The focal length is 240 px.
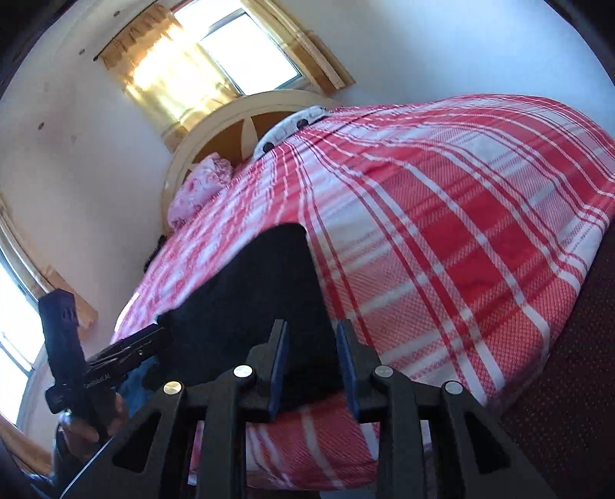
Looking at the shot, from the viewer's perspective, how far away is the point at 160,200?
1767 mm

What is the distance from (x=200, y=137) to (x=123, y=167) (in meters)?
0.851

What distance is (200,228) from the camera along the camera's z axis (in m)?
0.905

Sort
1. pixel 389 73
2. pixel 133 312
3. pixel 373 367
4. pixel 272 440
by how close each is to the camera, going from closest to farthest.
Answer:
pixel 373 367, pixel 272 440, pixel 133 312, pixel 389 73

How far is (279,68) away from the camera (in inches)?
55.99

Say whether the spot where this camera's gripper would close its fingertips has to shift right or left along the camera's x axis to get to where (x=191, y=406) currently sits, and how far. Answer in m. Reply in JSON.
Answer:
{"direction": "left", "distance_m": 0.041}

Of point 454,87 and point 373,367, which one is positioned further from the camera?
point 454,87

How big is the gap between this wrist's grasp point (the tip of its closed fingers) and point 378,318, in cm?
5.4

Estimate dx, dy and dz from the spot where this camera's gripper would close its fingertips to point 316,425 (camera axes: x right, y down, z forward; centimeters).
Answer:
(0.4, 7.9, 1.1)

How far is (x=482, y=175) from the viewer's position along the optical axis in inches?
6.46

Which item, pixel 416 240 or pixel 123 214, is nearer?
pixel 416 240

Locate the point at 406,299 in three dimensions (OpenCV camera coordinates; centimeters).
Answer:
(6.7, 2.5, 15.3)

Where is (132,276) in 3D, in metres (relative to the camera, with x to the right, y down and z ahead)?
(-1.695, 0.124, 1.796)

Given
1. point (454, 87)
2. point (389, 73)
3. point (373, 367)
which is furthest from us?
point (389, 73)

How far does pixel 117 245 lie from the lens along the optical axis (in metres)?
1.759

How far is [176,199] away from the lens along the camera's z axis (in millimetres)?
1409

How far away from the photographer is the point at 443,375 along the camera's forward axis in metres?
0.116

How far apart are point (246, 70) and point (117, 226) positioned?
1.901 m

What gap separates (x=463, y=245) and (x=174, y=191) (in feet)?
6.984

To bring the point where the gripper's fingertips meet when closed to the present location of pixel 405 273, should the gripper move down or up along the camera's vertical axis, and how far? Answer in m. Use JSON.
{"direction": "up", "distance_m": 0.029}

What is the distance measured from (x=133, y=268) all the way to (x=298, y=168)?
82.76 inches

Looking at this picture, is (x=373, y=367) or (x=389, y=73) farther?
(x=389, y=73)

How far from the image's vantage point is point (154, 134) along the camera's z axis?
1.458m

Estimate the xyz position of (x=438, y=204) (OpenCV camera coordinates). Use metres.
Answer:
(0.110, -0.051, 0.176)

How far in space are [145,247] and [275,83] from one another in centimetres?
195.5

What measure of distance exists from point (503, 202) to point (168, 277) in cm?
82.1

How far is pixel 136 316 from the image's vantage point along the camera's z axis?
0.656 meters
